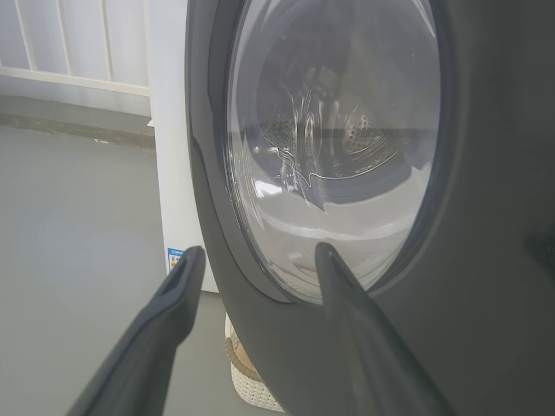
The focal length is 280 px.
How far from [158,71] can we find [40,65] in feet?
3.507

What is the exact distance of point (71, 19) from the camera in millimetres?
961

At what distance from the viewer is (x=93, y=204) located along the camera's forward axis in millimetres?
856

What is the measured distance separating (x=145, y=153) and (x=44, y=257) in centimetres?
62.0

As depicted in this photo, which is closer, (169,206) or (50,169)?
(169,206)

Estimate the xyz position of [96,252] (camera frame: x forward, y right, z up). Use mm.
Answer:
(700, -452, -112)

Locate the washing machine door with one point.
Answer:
(504, 173)

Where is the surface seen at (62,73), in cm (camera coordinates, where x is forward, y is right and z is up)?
(106.8, -84.9, 53.3)

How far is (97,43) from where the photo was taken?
39.51 inches

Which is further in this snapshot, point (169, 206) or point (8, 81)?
point (8, 81)

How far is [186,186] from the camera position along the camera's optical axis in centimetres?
49.3

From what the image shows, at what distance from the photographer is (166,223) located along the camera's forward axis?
54.4 centimetres

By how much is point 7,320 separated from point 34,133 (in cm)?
100.9

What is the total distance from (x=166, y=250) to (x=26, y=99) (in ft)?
3.955

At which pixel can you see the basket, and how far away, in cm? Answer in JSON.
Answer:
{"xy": [252, 393], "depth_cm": 44.3}

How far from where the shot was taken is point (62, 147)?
112.5cm

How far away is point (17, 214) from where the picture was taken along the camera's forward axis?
0.764 meters

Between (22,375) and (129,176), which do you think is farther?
(129,176)

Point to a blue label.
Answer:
(174,258)

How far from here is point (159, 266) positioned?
69.6 centimetres
